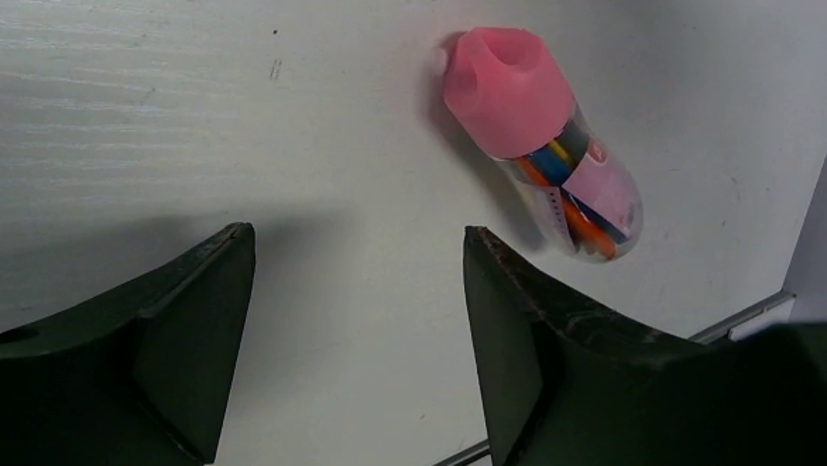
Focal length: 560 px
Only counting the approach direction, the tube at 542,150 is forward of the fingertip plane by 6.2 cm.
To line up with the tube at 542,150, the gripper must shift right.
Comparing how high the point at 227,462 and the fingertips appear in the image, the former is lower.
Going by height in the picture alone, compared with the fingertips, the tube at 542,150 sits higher.
